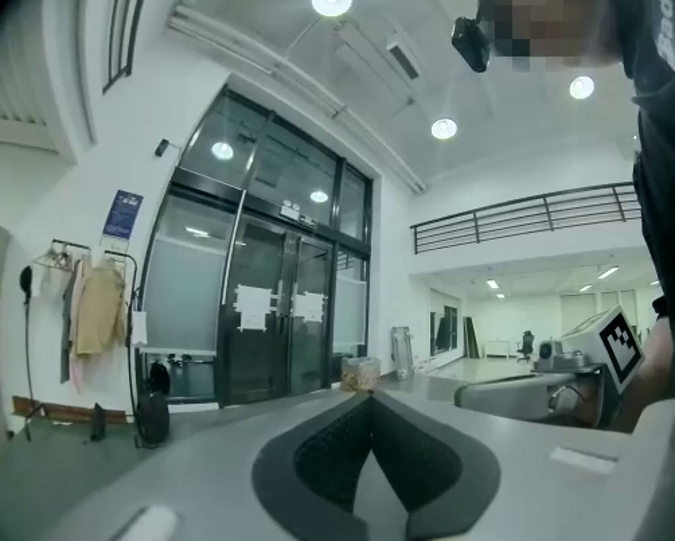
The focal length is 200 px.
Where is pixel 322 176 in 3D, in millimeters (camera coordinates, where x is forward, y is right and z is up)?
(3952, -337, 1865)

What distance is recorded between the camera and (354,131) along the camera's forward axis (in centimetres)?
398.0

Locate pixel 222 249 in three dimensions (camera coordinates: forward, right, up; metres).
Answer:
(2.510, -1.478, 0.287)

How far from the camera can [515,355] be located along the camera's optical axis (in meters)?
4.895

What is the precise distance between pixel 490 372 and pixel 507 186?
4479 mm

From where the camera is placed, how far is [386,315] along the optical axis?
152.55 inches

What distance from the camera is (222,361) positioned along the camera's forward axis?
2.189 metres

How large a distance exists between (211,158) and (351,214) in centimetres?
280.6

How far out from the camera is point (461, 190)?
4.091 m

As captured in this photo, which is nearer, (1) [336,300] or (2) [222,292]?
(2) [222,292]

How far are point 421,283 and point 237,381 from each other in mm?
4563

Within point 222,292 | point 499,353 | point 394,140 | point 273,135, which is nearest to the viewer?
point 222,292

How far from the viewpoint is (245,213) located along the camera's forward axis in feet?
9.049

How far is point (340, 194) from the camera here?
409.7 cm

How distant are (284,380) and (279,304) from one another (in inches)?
42.50

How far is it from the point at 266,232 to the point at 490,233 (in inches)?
156.57

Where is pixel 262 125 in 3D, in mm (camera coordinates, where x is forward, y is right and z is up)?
(3190, -1359, 2534)

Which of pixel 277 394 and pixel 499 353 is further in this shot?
pixel 499 353

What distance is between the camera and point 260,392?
2383 mm

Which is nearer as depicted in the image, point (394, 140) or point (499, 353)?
point (394, 140)

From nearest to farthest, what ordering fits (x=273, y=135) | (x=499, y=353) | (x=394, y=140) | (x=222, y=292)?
(x=222, y=292) < (x=273, y=135) < (x=394, y=140) < (x=499, y=353)

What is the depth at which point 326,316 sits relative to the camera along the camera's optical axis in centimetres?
331.4

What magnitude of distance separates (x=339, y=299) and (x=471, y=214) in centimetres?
328.7
